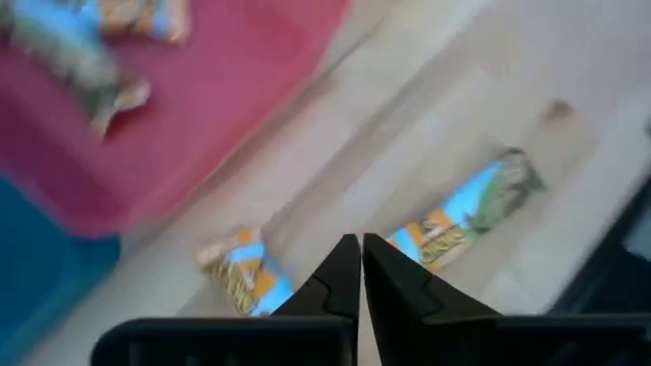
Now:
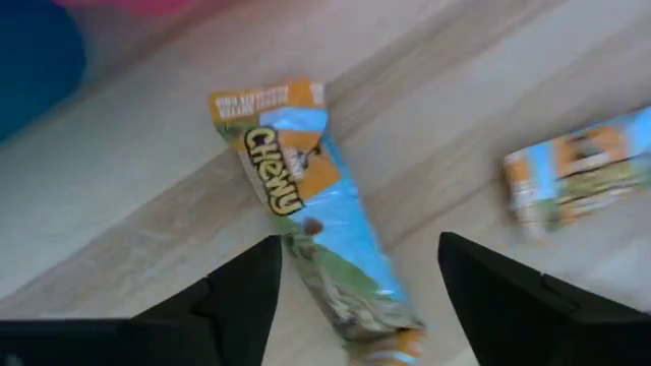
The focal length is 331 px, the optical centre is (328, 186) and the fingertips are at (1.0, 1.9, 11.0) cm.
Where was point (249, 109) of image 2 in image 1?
[217, 254]
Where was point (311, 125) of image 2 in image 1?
[254, 255]
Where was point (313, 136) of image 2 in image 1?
[257, 261]
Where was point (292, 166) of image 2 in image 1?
[247, 281]
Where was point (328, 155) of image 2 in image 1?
[268, 269]
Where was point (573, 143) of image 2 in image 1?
[421, 224]
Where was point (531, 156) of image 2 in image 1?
[398, 238]
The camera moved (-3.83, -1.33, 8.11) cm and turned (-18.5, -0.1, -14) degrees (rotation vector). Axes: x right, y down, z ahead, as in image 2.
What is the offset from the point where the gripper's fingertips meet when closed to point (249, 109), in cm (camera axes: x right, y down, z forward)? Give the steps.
Same point in image 1: (217, 254)
Lens distortion: small
Corrected for the turn = (217, 254) rotated by (18.5, 0.1, 14) degrees = (218, 118)
Disparity in x = 218 − 249 = -31 px
Pixels from centre = 218 − 328 = -110 px
Depth = (focal length × move right − pixels from centre × move ahead) / disparity = (331 × (-3.83) − (-110) × 8.11) / (-31) = (-1267.73 − (-892.1)) / (-31) = -375.63 / (-31) = 12.1 cm
Right of the camera = (x − centre x) × depth / focal length = (249 − 328) × 12.1 / 331 = -2.9 cm
Down from the camera = (y − centre y) × depth / focal length = (109 − 186) × 12.1 / 331 = -2.8 cm
Offset = (right, down, depth) − fingertips = (-2.9, -2.8, 12.1) − (1.0, 1.9, 11.0) = (-3.9, -4.7, 1.1) cm
If I closed now, would that point be between the fingertips? no
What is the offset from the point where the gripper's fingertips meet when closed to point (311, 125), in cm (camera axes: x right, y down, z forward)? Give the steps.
Same point in image 1: (254, 255)
Lens distortion: small
Corrected for the turn = (254, 255) rotated by (18.5, 0.1, 14) degrees = (254, 128)
Disparity in x = 254 − 311 = -57 px
Pixels from centre = 254 − 328 = -74 px
Depth = (focal length × move right − pixels from centre × move ahead) / disparity = (331 × (-3.83) − (-74) × 8.11) / (-57) = (-1267.73 − (-600.14)) / (-57) = -667.59 / (-57) = 11.7 cm
Right of the camera = (x − centre x) × depth / focal length = (311 − 328) × 11.7 / 331 = -0.6 cm
Down from the camera = (y − centre y) × depth / focal length = (125 − 186) × 11.7 / 331 = -2.2 cm
Offset = (right, down, depth) − fingertips = (-0.6, -2.2, 11.7) − (1.0, 1.9, 11.0) = (-1.6, -4.1, 0.7) cm
If I closed now, would that point be between the fingertips? no
